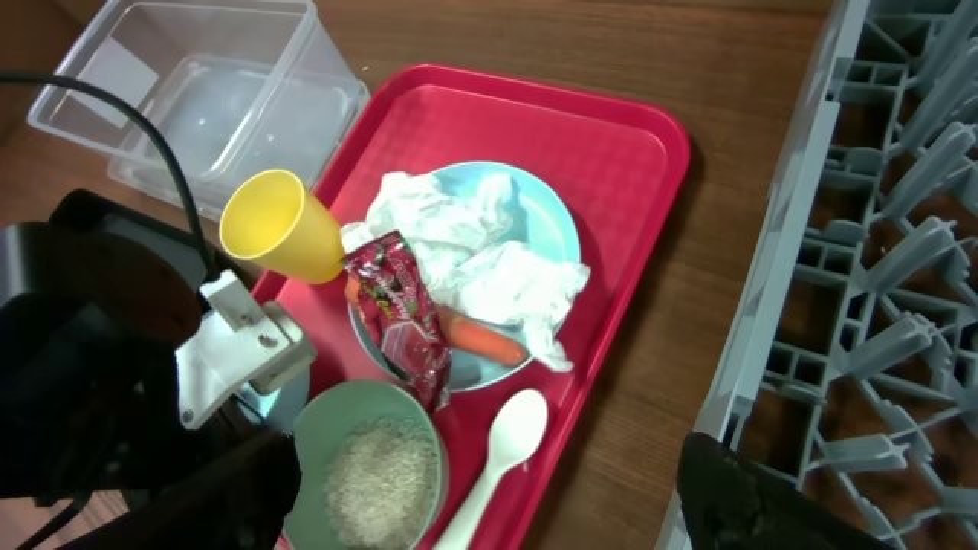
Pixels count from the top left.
Moving the cup horizontally to reach the red tray at pixel <602, 145>: right or left? Answer: right
Look at the plate at pixel <544, 229>: is the cup to its left or its right in the photo? Answer: left
Could you check whether the red shiny wrapper is right or left of the gripper in this image? Answer: left
If the cup were slid to the red shiny wrapper, which way would it move in the image, down or up? Answer: down
Toward the plate at pixel <544, 229>, does the red shiny wrapper need to move up or down in the image? Answer: up
Tell me if the red shiny wrapper is up or down from the red tray at pixel <602, 145> in this photo. Answer: down
